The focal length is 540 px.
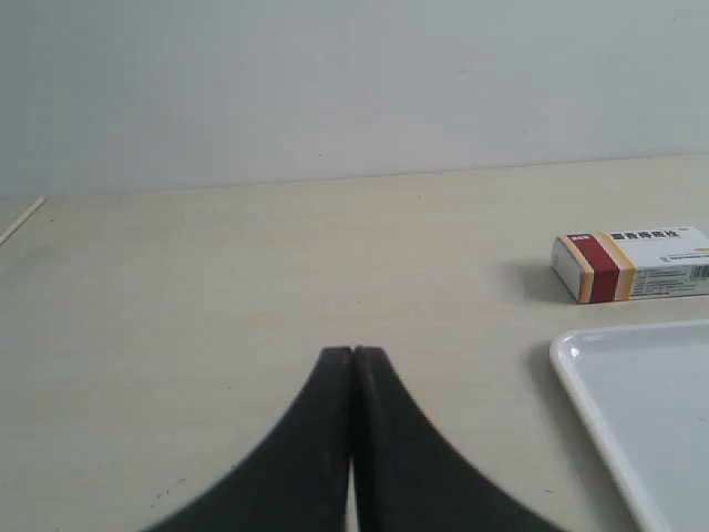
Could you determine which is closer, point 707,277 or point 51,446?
point 51,446

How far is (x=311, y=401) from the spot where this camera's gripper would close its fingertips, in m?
0.031

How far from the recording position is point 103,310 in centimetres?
48.0

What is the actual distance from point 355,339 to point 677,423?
216 millimetres

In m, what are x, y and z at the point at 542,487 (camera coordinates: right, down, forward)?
(0.105, 0.135, 0.304)

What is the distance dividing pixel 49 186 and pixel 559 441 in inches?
25.13

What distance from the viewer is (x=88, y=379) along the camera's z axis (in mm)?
406

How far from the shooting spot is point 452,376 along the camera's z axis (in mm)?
382

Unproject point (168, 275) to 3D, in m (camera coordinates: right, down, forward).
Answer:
(-0.176, 0.032, 0.523)

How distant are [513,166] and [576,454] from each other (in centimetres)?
43.4

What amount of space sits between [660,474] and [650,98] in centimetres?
48.6

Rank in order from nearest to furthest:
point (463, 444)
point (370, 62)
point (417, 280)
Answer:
point (463, 444) < point (417, 280) < point (370, 62)

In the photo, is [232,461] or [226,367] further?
[226,367]

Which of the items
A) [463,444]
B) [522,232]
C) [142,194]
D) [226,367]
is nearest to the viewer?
[463,444]

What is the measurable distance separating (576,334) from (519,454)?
0.113 metres

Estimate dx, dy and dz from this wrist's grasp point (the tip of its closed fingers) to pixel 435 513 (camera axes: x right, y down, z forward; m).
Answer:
(0.008, -0.002, -0.058)

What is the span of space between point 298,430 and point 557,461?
28.4 cm

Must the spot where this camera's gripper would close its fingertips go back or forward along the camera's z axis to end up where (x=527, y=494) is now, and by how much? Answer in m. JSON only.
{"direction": "forward", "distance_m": 0.181}

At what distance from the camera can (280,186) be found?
2.249 feet

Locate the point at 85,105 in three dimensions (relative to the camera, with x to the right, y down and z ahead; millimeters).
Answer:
(-303, -154, 626)

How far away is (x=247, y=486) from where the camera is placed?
0.067 meters

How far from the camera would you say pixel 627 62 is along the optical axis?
62.0 centimetres

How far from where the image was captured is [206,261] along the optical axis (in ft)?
1.775

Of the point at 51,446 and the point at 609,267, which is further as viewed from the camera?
the point at 609,267

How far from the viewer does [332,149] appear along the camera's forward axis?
66.5cm

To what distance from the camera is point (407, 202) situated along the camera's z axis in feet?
2.048

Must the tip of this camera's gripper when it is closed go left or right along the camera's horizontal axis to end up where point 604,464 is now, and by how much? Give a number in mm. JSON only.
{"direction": "right", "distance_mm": 141}
